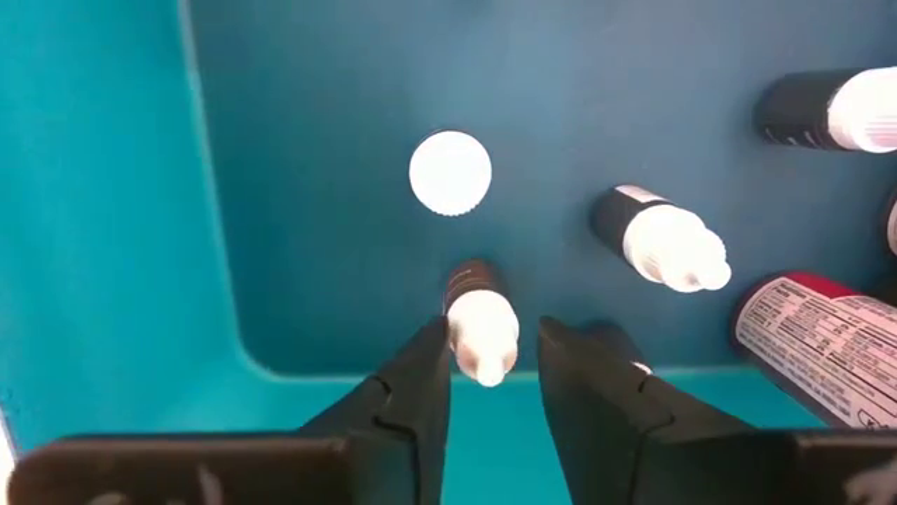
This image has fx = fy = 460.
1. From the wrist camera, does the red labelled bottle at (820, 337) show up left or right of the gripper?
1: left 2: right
2
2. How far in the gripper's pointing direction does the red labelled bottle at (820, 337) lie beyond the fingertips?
0.6 cm.
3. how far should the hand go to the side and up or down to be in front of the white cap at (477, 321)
Left: 0.4 cm and up: 0.4 cm.
